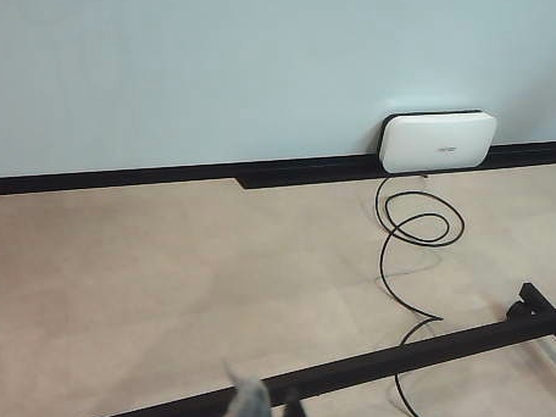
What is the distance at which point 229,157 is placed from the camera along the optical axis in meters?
0.532

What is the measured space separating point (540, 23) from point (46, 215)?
1.352 metres

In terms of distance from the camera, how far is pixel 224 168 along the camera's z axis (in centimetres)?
53.5

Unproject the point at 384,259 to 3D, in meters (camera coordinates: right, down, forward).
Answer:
(0.294, 0.140, 1.511)

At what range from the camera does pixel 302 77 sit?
0.504 m

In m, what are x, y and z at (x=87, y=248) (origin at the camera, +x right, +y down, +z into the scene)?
(-0.478, 0.099, 1.456)

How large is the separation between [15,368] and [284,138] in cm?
89.8

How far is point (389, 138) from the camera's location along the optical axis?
1.796ft

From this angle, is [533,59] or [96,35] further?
[533,59]

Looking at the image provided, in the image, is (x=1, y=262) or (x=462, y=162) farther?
(x=1, y=262)

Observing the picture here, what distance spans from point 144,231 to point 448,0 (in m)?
1.178

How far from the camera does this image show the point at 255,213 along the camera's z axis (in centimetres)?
162.9

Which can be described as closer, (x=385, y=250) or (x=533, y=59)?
(x=533, y=59)

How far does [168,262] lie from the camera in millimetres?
1437

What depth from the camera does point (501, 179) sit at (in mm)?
1914

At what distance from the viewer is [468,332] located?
901 millimetres

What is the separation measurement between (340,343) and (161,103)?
910 mm
